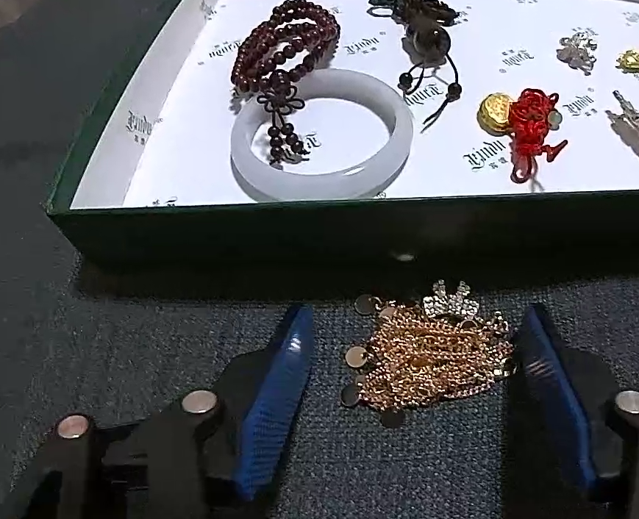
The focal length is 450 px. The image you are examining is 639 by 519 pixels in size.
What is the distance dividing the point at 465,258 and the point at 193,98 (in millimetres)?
142

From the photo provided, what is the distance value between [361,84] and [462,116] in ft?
0.142

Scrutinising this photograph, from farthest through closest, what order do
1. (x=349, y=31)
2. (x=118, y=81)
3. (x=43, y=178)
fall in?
(x=349, y=31), (x=43, y=178), (x=118, y=81)

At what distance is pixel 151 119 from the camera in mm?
185

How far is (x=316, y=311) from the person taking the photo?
0.440 ft

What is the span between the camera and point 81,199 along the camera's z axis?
13.8 cm

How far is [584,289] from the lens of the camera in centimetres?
12.5

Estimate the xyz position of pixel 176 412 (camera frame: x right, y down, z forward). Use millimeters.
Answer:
(-29, 30, 82)

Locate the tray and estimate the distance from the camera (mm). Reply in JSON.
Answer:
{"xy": [243, 218], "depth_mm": 114}

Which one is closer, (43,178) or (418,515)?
(418,515)

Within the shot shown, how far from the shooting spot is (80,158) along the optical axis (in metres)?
0.139

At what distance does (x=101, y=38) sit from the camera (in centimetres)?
24.9

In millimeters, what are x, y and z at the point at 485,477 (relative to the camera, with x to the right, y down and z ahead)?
(39, 58, 102)

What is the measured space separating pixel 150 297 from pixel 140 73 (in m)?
0.098

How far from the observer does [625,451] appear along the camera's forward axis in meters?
0.060

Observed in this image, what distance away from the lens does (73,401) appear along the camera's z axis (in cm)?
12.6

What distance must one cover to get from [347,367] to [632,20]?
27.0 cm

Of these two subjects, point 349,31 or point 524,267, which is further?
point 349,31
